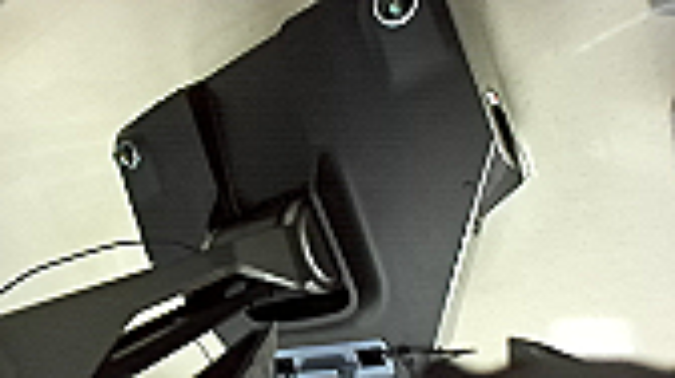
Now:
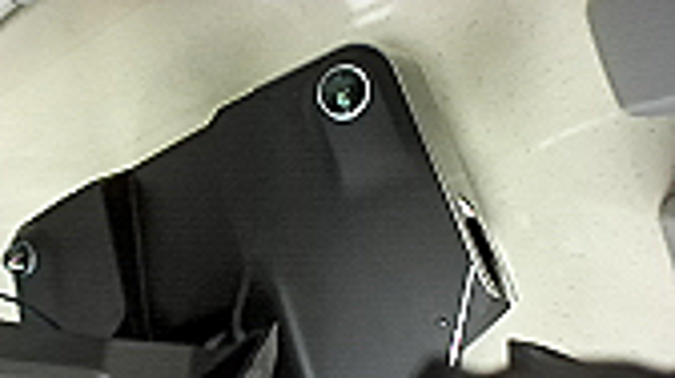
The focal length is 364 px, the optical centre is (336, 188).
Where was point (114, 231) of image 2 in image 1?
[201, 129]
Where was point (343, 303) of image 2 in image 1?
[392, 175]
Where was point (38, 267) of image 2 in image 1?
[141, 162]
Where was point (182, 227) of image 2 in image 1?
[255, 125]
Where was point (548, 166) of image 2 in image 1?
[574, 67]
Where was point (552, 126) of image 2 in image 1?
[582, 28]
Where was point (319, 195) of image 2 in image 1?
[372, 90]
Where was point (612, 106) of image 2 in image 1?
[644, 6]
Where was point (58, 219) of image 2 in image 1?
[153, 122]
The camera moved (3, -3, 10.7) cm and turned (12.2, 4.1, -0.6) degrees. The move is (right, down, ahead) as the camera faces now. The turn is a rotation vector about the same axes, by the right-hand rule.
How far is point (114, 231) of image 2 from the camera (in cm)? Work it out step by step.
In image 1: (201, 129)
Lens distortion: small
Corrected for the turn = (201, 129) rotated by (-12.2, -4.1, 0.6) degrees = (173, 205)
Parallax in x = 173 - 114 = 59 px
Pixels from centre = 173 - 336 = -163 px
Depth = (focal length * move right - pixels from centre * move ahead) / parallax = (364 * 3 - (-163) * 10.7) / 59 = (1092 - (-1744.1)) / 59 = 2836.1 / 59 = 48.1 cm
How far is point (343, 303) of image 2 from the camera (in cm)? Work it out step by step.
In image 1: (392, 175)
Lens distortion: small
Corrected for the turn = (392, 175) rotated by (-12.2, -4.1, 0.6) degrees = (366, 253)
Parallax in y = 253 - 303 = -50 px
Pixels from centre = 253 - 188 = 65 px
Depth = (focal length * move down - pixels from centre * move ahead) / parallax = (364 * (-3) - 65 * 10.7) / (-50) = (-1092 - 695.5) / (-50) = -1787.5 / (-50) = 35.8 cm
